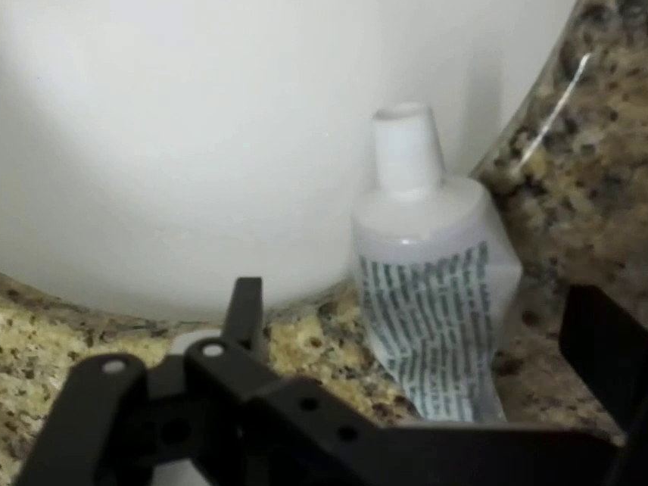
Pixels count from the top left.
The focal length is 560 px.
the spot at <311, 262> z distance from camera: 0.195 metres
deeper object, the spot at <48, 174> vs the spot at <70, 437>: The spot at <48, 174>
nearer item, the spot at <440, 214> vs the spot at <27, 250>: The spot at <440, 214>
the spot at <505, 242> depth value: 0.139 metres
depth at the spot at <481, 437>: 0.095 metres
true distance the spot at <70, 437> to the spot at <481, 437>: 0.067 metres
